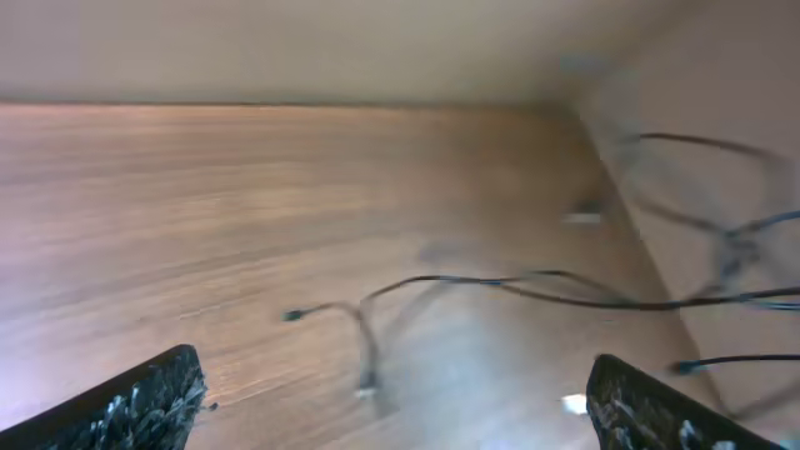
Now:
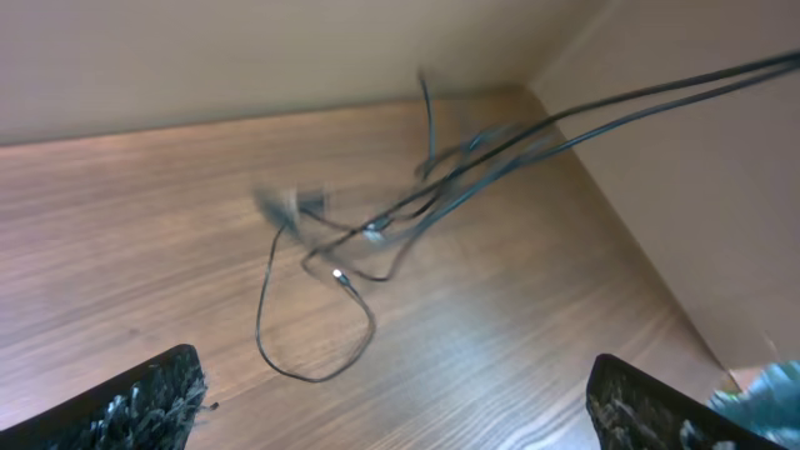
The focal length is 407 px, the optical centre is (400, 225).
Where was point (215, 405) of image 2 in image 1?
[214, 406]
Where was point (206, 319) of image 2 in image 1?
[220, 314]
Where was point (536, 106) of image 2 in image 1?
[578, 132]
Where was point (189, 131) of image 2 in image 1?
[226, 112]
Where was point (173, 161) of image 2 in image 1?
[206, 142]
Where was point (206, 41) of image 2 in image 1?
[261, 23]
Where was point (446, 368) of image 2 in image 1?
[457, 396]
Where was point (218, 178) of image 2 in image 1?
[249, 165]
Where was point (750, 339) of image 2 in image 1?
[768, 407]
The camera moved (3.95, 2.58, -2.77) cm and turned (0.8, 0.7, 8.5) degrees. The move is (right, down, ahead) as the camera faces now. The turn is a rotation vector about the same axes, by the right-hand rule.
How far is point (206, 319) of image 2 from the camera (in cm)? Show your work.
Match in image 1: (220, 314)
Lens distortion: small
Without the rotation = (220, 314) rotated by (-0.8, -0.7, -8.5) degrees = (229, 347)
Disparity in y = 347 − 319 = 28 px
Pixels from centre = 347 − 225 = 122 px
Depth = (focal length × move down − pixels from centre × move ahead) ÷ disparity = (407 × 2.58 − 122 × (-2.77)) ÷ 28 = (1050.06 − (-337.94)) ÷ 28 = 1388 ÷ 28 = 49.6 cm
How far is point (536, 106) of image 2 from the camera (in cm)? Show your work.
Match in image 1: (578, 132)
Lens distortion: small
Without the rotation = (578, 132) rotated by (-0.8, -0.7, -8.5) degrees = (556, 114)
Disparity in x = 556 − 536 = 20 px
Pixels from centre = 556 − 400 = 156 px
Depth = (focal length × move right − pixels from centre × move ahead) ÷ disparity = (407 × 3.95 − 156 × (-2.77)) ÷ 20 = (1607.65 − (-432.12)) ÷ 20 = 2039.77 ÷ 20 = 102.0 cm
